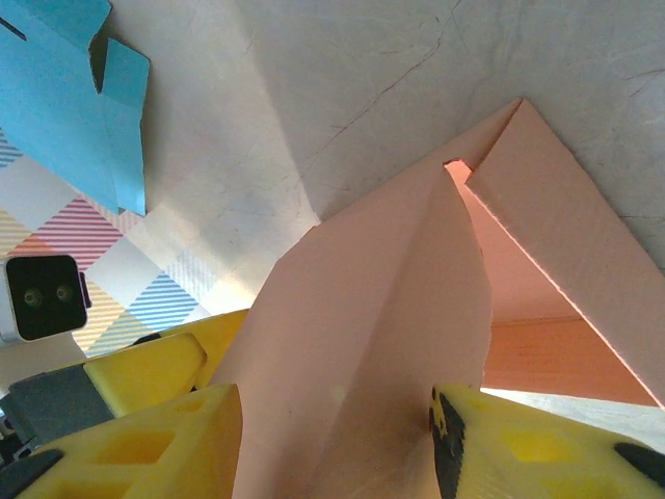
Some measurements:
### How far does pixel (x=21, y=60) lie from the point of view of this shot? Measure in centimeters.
25.5 cm

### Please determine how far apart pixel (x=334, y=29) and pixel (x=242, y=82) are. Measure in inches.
2.6 in

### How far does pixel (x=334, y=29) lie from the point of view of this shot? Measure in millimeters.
145 mm

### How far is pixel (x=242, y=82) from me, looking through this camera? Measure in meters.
0.195 m

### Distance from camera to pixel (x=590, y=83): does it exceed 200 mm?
No

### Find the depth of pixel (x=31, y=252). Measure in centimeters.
58.8 cm

